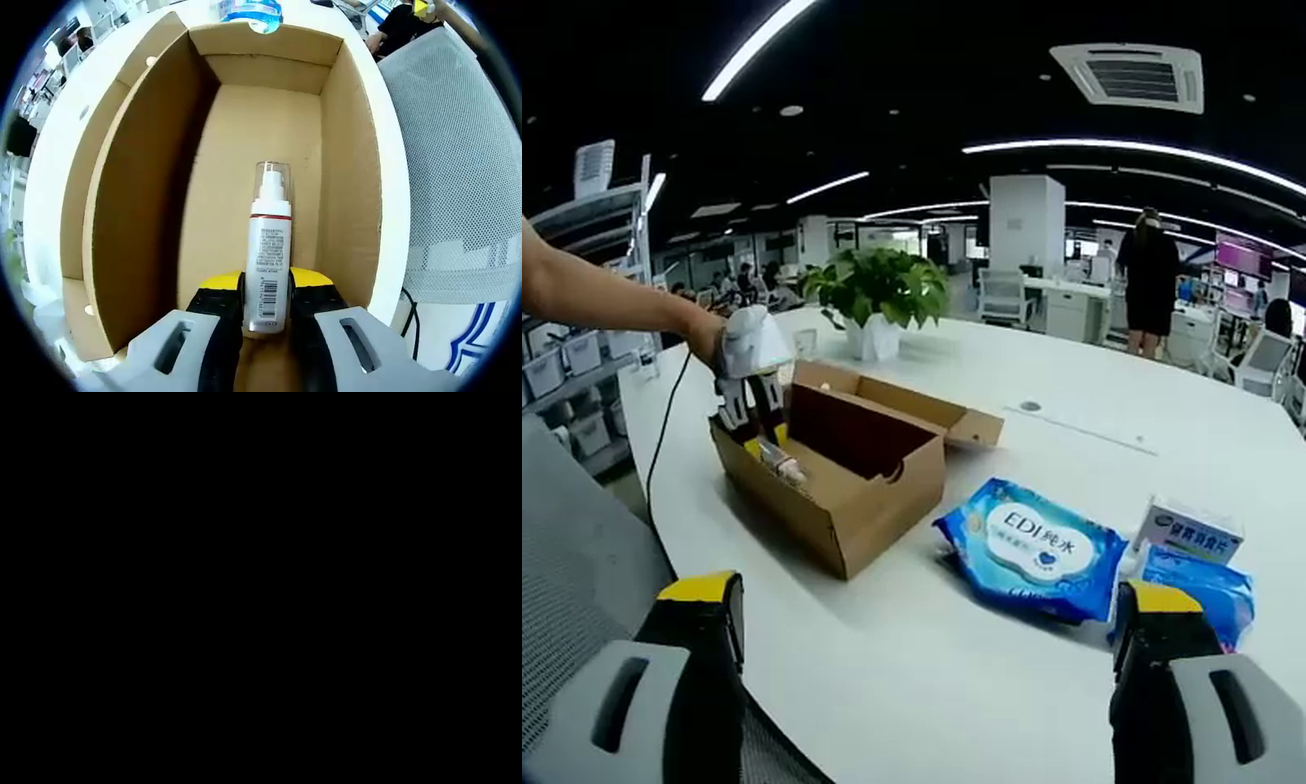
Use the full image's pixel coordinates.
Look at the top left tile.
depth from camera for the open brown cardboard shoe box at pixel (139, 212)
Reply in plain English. From where the picture was taken, the open brown cardboard shoe box at pixel (139, 212) is about 103 mm away.
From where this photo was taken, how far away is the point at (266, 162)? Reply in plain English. Looking through the camera, the point at (266, 162) is about 127 mm away.
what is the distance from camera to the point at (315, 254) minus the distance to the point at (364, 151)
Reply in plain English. With the point at (364, 151) set to zero depth, the point at (315, 254) sits at 62 mm.
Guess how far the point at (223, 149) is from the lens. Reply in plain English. The camera sees the point at (223, 149) at a depth of 164 mm.
